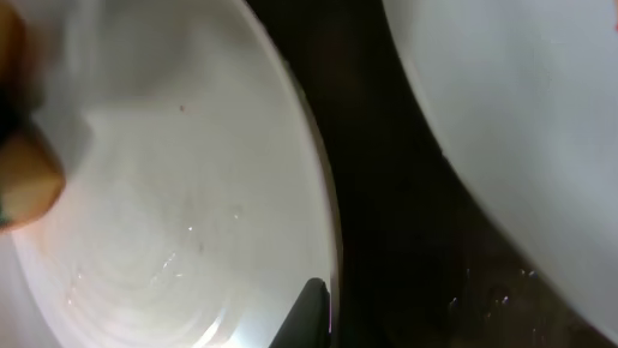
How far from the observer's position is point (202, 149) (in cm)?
12.5

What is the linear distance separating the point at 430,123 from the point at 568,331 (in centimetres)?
5.5

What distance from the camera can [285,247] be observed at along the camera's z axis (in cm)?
11.3

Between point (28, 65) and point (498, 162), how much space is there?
0.176 meters

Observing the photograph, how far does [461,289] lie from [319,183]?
4.4 cm

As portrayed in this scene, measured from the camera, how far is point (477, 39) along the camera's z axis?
84 millimetres

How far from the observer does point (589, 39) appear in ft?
0.232

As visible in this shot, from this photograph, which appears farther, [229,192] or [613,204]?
[229,192]

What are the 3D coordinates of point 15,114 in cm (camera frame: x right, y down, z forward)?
(-11.4, -2.3, 15.7)

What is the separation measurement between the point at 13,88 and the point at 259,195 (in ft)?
0.392

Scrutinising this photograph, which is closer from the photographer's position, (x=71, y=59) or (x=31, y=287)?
(x=71, y=59)

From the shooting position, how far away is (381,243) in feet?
0.332

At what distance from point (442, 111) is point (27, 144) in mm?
153

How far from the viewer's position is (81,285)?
0.159 m

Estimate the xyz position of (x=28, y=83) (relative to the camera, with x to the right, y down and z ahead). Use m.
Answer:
(-0.112, -0.036, 0.160)

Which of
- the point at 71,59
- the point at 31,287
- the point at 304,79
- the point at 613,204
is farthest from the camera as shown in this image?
the point at 31,287

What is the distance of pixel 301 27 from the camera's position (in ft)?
0.348

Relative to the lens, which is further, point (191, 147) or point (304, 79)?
point (191, 147)

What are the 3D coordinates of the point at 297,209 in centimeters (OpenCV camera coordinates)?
(-0.3, 1.0, 11.0)

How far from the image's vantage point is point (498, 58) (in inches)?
3.24

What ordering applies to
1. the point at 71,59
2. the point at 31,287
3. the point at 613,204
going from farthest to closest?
1. the point at 31,287
2. the point at 71,59
3. the point at 613,204

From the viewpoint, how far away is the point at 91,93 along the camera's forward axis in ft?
0.481

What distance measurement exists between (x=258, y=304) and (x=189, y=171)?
47 mm
